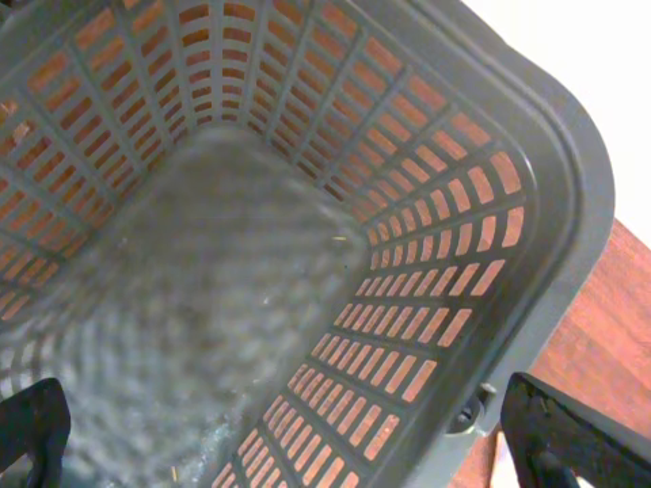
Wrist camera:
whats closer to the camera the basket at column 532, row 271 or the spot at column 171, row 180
The basket at column 532, row 271
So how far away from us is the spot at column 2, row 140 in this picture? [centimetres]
22.6 centimetres
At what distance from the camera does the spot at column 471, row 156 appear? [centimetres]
29.1 centimetres
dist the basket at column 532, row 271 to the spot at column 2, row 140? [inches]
11.5 inches
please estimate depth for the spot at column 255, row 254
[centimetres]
44.2 centimetres
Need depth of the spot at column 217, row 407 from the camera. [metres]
0.408 metres
